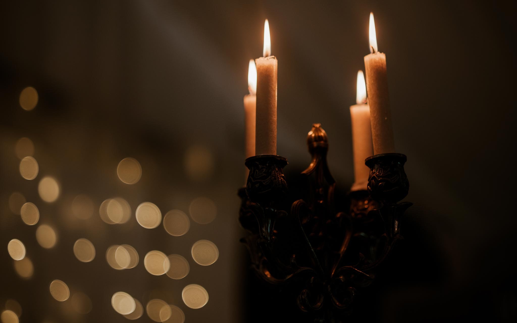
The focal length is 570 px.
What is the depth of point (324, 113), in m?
0.898
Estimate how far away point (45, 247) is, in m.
0.898
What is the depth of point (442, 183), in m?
0.768
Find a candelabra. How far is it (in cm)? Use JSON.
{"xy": [321, 229], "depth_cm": 64.2}
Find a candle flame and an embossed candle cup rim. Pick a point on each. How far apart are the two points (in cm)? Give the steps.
Candle flame: pixel (372, 35), depth: about 57.0 cm
Embossed candle cup rim: pixel (266, 157), depth: about 52.1 cm
Difference across the image: about 16.1 cm
Depth difference = 57.0 - 52.1 = 4.9 cm
Straight-line distance = sqrt(difference across the image^2 + depth difference^2) = sqrt(16.1^2 + 4.9^2) = 16.8 cm
